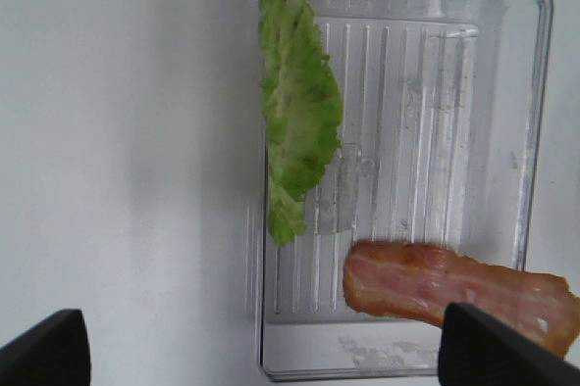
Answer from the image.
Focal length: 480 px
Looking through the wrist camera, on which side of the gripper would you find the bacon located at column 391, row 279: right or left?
Right.
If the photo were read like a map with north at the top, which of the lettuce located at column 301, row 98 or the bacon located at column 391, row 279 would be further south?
The bacon.
